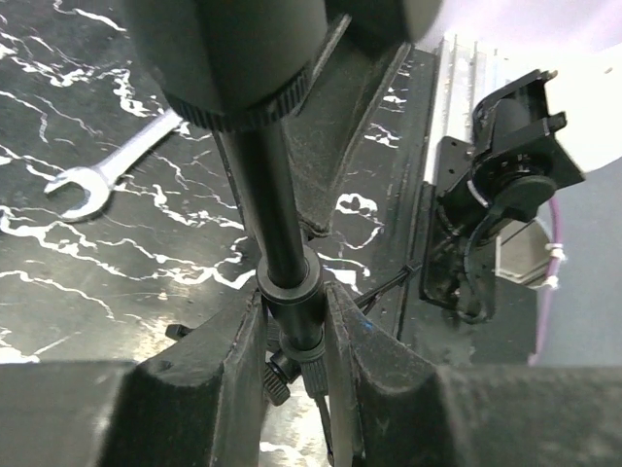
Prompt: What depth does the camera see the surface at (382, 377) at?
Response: It's 6.6 centimetres away.

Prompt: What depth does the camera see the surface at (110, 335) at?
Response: It's 30.1 centimetres away.

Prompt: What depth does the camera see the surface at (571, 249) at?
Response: It's 44.6 centimetres away.

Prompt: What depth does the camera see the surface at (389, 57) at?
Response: It's 14.5 centimetres away.

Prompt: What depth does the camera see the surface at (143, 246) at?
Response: It's 33.7 centimetres away.

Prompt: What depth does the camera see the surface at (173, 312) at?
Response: It's 31.9 centimetres away.

